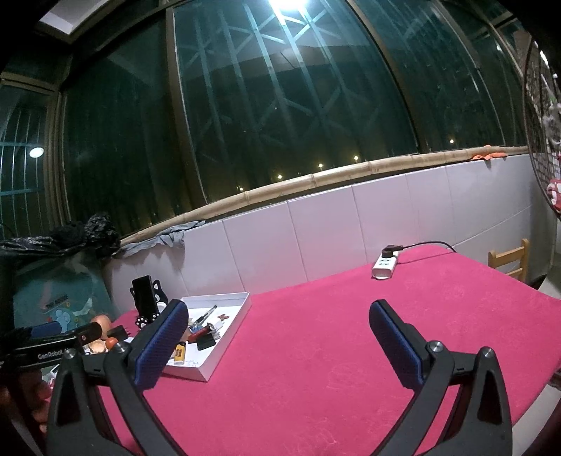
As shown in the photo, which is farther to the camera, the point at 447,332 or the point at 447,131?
the point at 447,131

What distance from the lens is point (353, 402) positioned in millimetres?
212

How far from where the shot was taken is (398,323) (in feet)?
0.265

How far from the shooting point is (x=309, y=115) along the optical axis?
2.473ft

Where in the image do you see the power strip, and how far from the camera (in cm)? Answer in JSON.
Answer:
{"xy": [385, 265], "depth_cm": 51.7}

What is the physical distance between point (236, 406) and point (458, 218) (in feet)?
2.870

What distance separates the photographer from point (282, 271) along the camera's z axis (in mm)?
642

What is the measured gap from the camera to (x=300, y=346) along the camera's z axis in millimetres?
370

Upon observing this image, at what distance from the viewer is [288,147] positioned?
780 millimetres

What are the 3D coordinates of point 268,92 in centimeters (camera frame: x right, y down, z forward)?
(-4.2, -59.3, 73.9)

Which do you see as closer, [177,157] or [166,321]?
[166,321]

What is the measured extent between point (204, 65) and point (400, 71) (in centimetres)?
86.0

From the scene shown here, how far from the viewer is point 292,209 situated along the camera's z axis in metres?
0.611

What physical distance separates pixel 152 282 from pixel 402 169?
0.954 metres

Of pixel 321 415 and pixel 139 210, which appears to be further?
pixel 139 210

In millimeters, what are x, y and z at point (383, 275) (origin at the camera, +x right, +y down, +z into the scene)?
(274, 101, 507)

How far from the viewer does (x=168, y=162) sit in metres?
0.712

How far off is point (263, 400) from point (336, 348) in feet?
0.506
